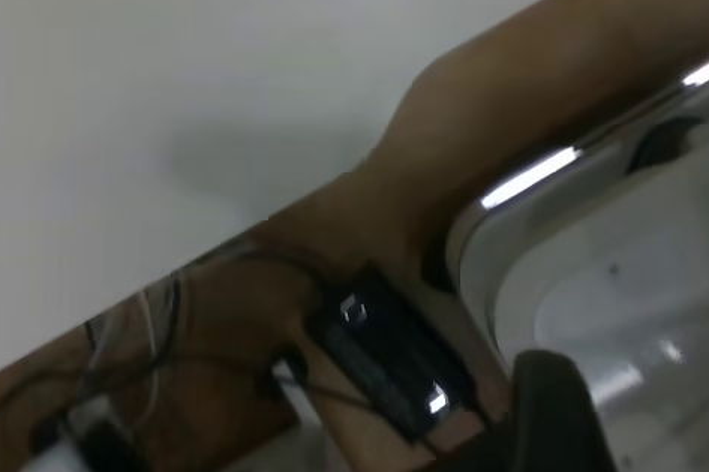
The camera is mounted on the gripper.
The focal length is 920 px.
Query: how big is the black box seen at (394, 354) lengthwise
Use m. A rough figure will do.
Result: Maybe 0.25 meters.
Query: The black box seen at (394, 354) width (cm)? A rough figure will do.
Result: About 14 centimeters, judging by the image.
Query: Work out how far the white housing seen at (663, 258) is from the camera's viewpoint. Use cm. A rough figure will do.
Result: Around 74 centimeters.
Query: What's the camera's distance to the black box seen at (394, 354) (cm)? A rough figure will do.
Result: Maybe 133 centimeters.
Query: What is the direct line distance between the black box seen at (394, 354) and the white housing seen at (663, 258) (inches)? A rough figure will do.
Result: Best guess: 26 inches.
